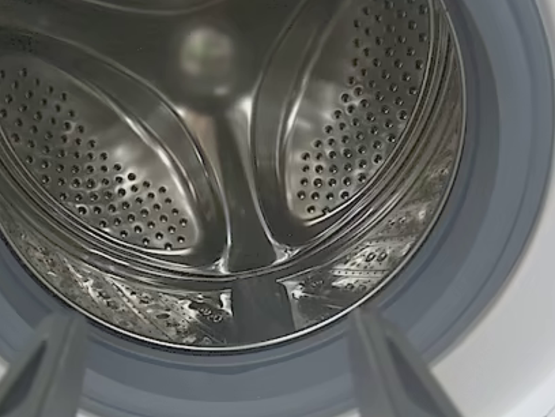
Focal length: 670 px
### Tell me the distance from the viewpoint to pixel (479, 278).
39.1 cm

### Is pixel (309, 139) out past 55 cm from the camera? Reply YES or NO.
YES

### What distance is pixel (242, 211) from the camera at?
78.6 cm

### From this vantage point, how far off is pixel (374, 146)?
78.3 cm

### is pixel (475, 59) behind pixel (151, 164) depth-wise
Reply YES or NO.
NO

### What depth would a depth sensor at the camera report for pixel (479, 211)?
38.9 cm

